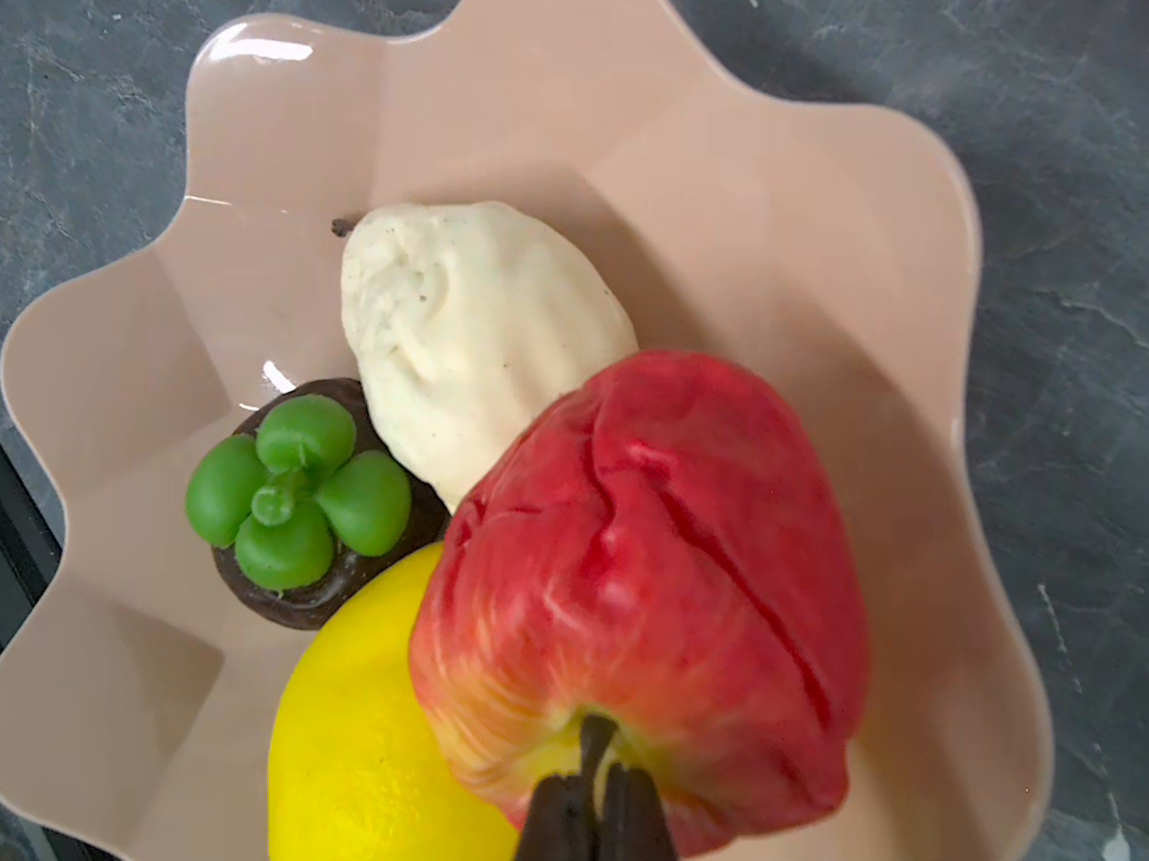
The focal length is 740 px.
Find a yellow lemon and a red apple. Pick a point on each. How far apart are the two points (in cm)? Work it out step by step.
Yellow lemon: at (388, 848), depth ≈ 14.1 cm
Red apple: at (645, 588), depth ≈ 9.1 cm
Offset in the image plane ≈ 7.5 cm
Depth offset = 14.1 - 9.1 = 5.0 cm
Distance = √(offset in the image plane² + depth offset²) = √(7.5² + 5.0²) = 9.0 cm
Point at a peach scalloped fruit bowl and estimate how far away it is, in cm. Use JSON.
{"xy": [777, 225], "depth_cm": 16.5}
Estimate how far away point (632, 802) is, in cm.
8.4
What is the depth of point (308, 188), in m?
0.212
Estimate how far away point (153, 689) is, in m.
0.201
